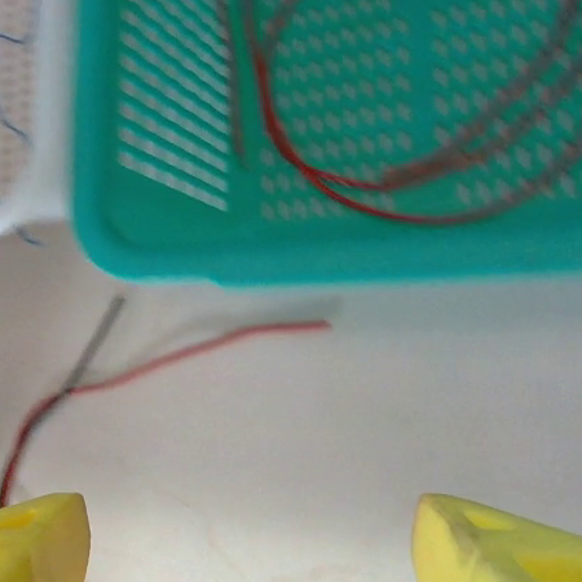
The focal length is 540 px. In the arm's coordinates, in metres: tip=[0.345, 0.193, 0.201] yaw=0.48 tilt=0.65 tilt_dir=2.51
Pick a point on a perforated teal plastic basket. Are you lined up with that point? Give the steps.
Perforated teal plastic basket: pixel (379, 77)
Spot straight below the gripper: (368, 435)
Offset right in the image ≈ 0.010 m
Offset up in the image ≈ 0.184 m
Image right, in the arm's axes = (cos(yaw), sin(yaw)) = (cos(0.48), sin(0.48)) = (0.887, 0.462)
Image up, in the arm's axes = (-sin(yaw), cos(yaw)) = (-0.462, 0.887)
Move = offset right × image right + offset up × image up = 0.010 × (0.887, 0.462) + 0.184 × (-0.462, 0.887) = (-0.076, 0.168) m
New position = tip + move = (0.345, 0.193) + (-0.076, 0.168) = (0.269, 0.361) m
Distance to move = √((-0.076)² + 0.168²) = 0.184 m
Lined up (within 0.02 m)? 0.184 ≥ 0.02, so no
